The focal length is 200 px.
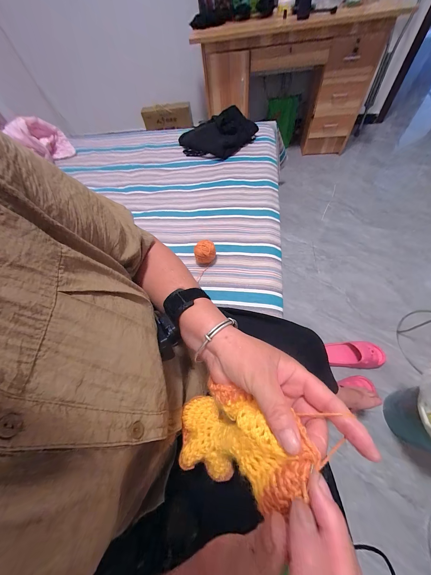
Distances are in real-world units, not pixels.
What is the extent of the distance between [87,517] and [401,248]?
1686 mm

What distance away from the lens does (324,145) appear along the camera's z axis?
1.936 meters

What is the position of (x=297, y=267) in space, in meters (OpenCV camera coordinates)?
(0.484, -0.120, 1.181)

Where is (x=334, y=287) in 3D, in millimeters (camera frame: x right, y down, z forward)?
(644, 2, 1080)

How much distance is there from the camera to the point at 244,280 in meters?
0.580

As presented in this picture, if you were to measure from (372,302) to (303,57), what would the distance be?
78.69 inches

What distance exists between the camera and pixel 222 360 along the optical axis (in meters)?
0.197

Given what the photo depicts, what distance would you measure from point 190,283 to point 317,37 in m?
2.459

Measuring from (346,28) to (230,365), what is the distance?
8.932ft

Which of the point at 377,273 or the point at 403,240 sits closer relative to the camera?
the point at 377,273

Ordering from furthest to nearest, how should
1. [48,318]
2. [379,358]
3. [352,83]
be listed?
[352,83], [379,358], [48,318]

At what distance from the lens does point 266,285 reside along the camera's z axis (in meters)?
0.563

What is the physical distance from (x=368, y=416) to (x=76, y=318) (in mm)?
1094

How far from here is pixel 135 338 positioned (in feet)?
0.629

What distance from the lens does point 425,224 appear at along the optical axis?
1.325 meters

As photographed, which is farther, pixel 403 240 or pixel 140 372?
pixel 403 240

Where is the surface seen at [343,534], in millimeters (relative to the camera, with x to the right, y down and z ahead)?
(70, 135, 109)

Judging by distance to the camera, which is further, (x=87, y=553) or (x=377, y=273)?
(x=377, y=273)

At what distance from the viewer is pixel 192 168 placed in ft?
3.070

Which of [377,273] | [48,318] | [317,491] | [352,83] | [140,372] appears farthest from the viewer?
[352,83]

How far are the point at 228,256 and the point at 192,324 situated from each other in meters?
0.426

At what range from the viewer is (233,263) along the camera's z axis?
24.13 inches

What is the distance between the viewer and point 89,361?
0.536ft
